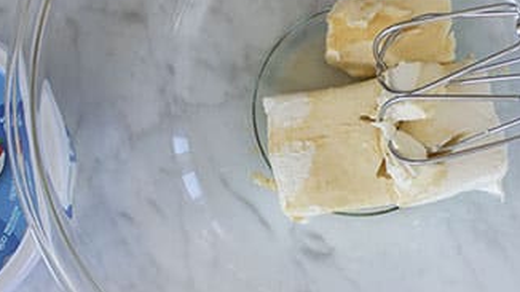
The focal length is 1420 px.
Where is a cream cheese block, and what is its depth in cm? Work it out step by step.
Pixel: (359, 149)
Edge pixels: (270, 152), (503, 149)
Size in pixels = √((503 - 270)² + (152 - 149)²) = 233 px
Physical size ≈ 12.1 cm
Distance from the camera = focal length · physical size / size in pixels = 1420 · 12.1 / 233 = 73.7 cm
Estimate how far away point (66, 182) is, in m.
0.730
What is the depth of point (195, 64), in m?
0.784
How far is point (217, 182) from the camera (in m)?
0.780
